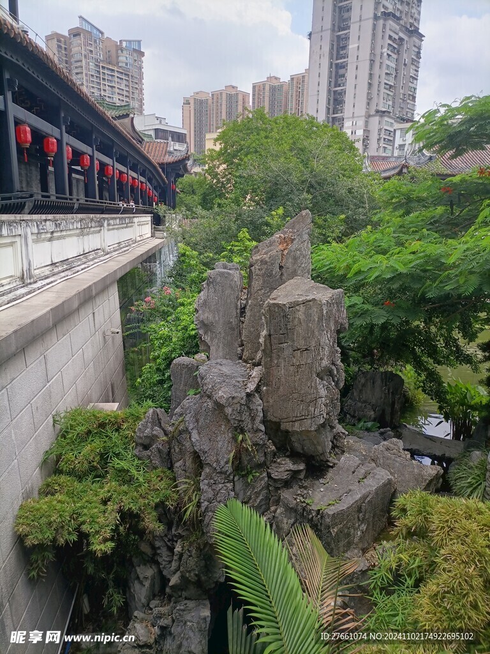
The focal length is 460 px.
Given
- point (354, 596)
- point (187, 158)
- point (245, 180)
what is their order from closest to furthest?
1. point (354, 596)
2. point (245, 180)
3. point (187, 158)

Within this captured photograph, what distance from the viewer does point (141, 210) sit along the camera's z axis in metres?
19.7

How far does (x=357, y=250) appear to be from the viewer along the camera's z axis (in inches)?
278

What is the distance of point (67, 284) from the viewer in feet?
18.8

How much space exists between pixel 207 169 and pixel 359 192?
29.9ft

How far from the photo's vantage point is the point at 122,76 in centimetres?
6022

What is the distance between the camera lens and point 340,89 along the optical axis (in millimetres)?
52219

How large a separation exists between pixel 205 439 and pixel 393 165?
25.0 meters

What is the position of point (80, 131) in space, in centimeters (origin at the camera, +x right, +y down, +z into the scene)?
(-441, -525, 1236)

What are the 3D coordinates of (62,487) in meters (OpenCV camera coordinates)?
(-1.83, 1.61, 4.61)

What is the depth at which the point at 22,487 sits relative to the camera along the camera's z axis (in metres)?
4.20

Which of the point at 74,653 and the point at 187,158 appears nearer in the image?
the point at 74,653

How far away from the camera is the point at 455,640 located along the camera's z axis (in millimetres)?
2771

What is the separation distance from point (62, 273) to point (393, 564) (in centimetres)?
498

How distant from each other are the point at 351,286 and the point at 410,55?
57.9 m

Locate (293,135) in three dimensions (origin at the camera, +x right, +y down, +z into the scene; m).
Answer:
(1.81, -7.09, 17.03)

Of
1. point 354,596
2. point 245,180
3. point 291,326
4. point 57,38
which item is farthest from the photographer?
point 57,38

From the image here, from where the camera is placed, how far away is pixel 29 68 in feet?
22.4

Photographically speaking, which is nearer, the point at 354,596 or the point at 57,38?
the point at 354,596

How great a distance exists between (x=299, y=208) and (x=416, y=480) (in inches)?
354

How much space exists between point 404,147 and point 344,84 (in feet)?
48.8

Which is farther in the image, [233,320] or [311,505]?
[233,320]

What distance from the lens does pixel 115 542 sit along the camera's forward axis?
4.59 m
